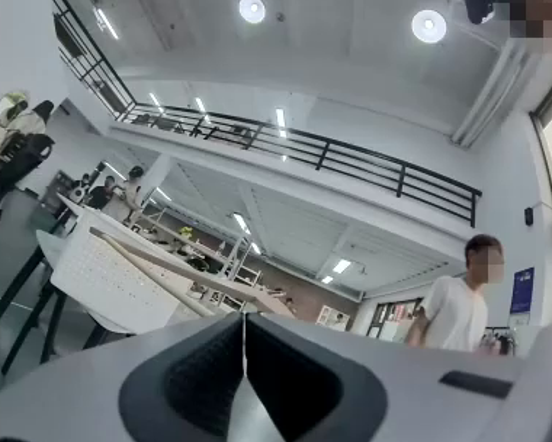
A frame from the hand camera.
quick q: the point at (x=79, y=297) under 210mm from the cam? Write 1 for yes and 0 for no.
0
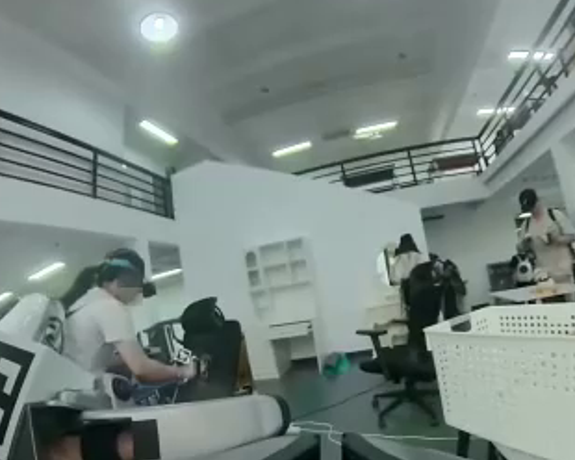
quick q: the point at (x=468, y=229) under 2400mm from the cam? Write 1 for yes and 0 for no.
0
